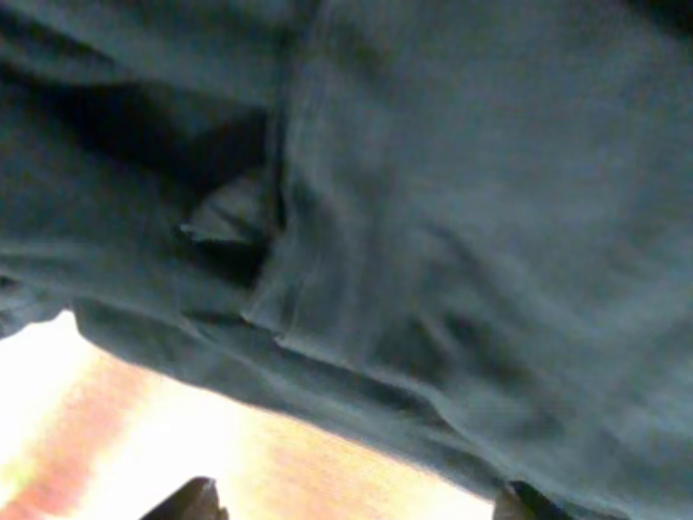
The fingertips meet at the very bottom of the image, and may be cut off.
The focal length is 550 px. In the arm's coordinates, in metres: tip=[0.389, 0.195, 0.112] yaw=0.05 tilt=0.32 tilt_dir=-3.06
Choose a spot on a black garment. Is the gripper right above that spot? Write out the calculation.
Black garment: pixel (544, 280)
Spot straight below the gripper: (450, 297)
Gap right in the image ≈ 0.027 m
Gap up in the image ≈ 0.011 m
Image right, in the arm's axes = (cos(yaw), sin(yaw)) = (cos(0.05), sin(0.05)) = (0.999, 0.050)
Image up, in the arm's axes = (-sin(yaw), cos(yaw)) = (-0.050, 0.999)
Move = gap right × image right + gap up × image up = 0.027 × (0.999, 0.050) + 0.011 × (-0.050, 0.999) = (0.026, 0.012) m
New position = tip + move = (0.389, 0.195) + (0.026, 0.012) = (0.415, 0.207) m
Distance to move = √(0.026² + 0.012²) = 0.029 m
Lined up (within 0.02 m)? 0.029 ≥ 0.02, so no
